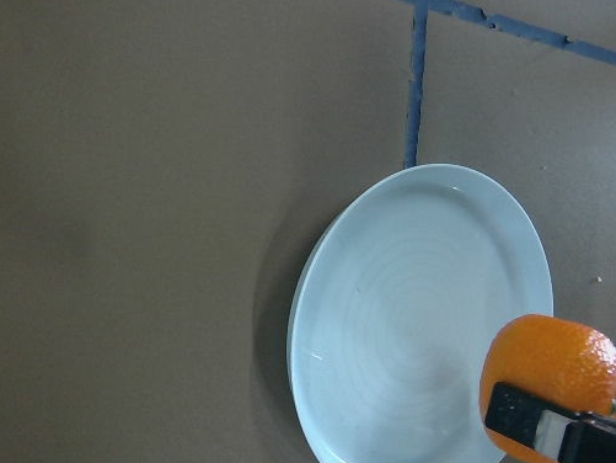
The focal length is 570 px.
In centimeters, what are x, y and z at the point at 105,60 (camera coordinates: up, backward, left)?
(7.3, -24.2, 8.7)

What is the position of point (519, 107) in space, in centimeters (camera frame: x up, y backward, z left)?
(8.0, -37.2, -13.7)

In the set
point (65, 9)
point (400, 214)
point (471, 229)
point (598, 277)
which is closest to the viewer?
point (65, 9)

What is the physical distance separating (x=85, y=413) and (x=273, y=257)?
0.111 meters

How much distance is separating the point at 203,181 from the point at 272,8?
0.093m

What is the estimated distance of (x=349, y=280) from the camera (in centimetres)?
30.9

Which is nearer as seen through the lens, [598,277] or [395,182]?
[395,182]

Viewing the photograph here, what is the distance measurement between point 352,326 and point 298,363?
0.122 ft

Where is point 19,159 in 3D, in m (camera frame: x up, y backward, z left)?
(0.029, -0.228, 0.117)

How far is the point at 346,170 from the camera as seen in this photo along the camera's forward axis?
0.308 metres

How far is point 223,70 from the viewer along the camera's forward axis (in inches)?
10.60

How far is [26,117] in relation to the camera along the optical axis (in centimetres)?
22.8

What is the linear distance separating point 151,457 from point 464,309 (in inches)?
7.76

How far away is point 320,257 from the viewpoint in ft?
0.973

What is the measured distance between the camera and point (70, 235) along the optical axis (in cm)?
24.0

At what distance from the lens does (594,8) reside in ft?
1.325

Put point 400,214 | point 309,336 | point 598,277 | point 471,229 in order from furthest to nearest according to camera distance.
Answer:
point 598,277
point 471,229
point 400,214
point 309,336

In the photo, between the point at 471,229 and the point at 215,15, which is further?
the point at 471,229

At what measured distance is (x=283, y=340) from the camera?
11.62 inches

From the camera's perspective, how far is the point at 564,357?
26.6cm

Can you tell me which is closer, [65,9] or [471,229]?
[65,9]

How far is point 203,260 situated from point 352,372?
10.6 centimetres

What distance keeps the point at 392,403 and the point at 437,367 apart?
0.119 ft
